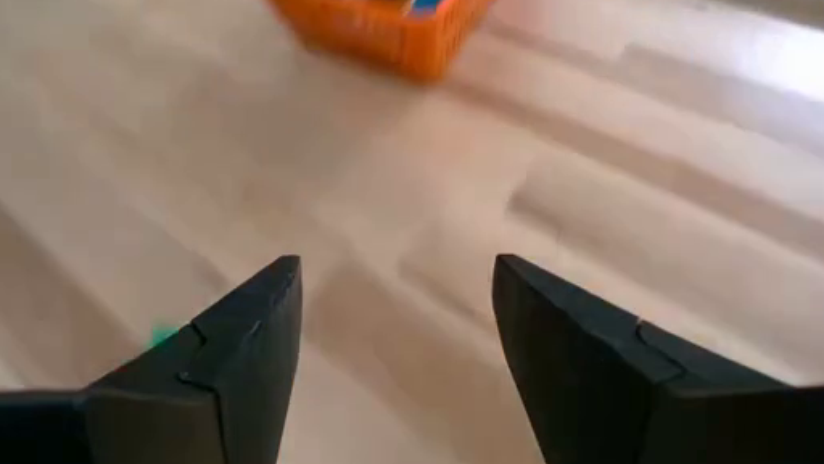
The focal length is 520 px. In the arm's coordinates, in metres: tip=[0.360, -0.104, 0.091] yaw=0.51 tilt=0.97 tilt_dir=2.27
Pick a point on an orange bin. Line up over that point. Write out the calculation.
Orange bin: at (358, 26)
Spot straight below the gripper: (456, 383)
Error right in the picture: about -0.026 m
Error up in the picture: about 0.151 m
Picture right, in the arm's axes = (cos(yaw), sin(yaw)) = (cos(0.51), sin(0.51)) = (0.873, 0.488)
Picture up, in the arm's axes = (-sin(yaw), cos(yaw)) = (-0.488, 0.873)
Move = error right * picture right + error up * picture up = -0.026 * (0.873, 0.488) + 0.151 * (-0.488, 0.873) = (-0.096, 0.119) m
New position = tip + move = (0.360, -0.104) + (-0.096, 0.119) = (0.264, 0.015) m
Length of the move = sqrt((-0.096)^2 + 0.119^2) = 0.153 m
Lined up already (within 0.02 m)? 0.153 >= 0.02, so no
